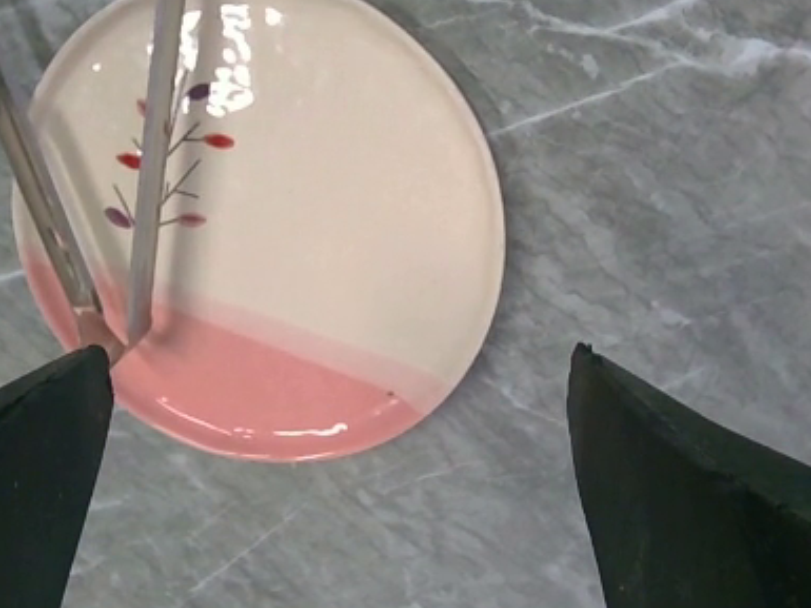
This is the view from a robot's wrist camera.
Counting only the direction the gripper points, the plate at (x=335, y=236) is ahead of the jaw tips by 144 millimeters.
